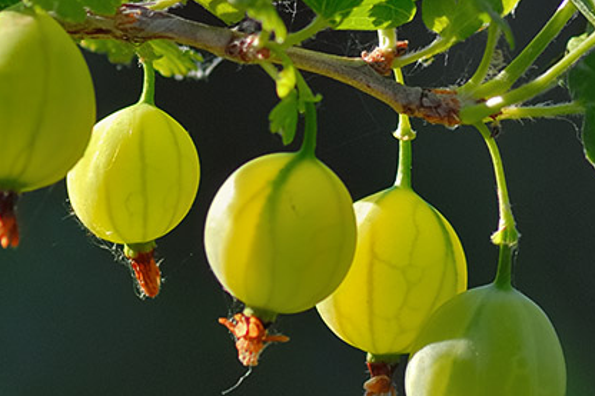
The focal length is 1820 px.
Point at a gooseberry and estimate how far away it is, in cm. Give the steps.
Location: (13, 107)
Opposite edges: (3, 246), (22, 10)
Span in pixels = sqrt((22 - 3)**2 + (246 - 10)**2) = 237 px
Real span ~ 2.1 cm
Depth = focal length * real span / span in pixels = 1820 * 2.1 / 237 = 16.1 cm
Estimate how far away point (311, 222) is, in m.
0.174
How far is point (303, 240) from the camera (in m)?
0.173
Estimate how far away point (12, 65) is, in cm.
15.8
